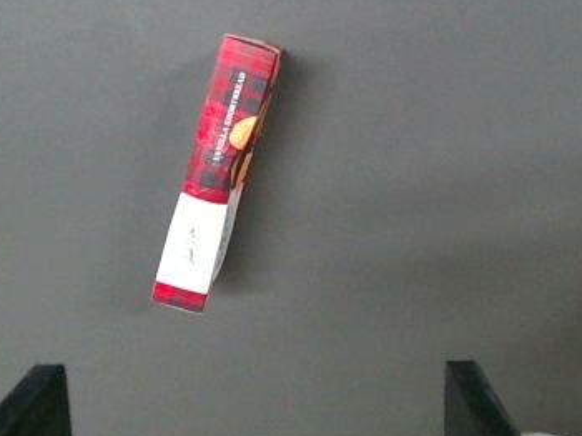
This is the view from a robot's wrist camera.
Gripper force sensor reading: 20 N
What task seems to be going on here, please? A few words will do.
Possibly picking up a box

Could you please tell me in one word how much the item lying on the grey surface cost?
Unknown

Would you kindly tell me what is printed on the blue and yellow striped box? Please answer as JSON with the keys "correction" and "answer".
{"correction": "The box is not blue and yellow striped; it has a red and dark plaid pattern with a white section.", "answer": "The printed text appears to read Vanilla Shortbread."}

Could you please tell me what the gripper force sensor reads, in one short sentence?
The gripper force sensor reads 20 N.

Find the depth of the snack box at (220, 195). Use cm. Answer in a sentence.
Its depth is about 48.3 cm.

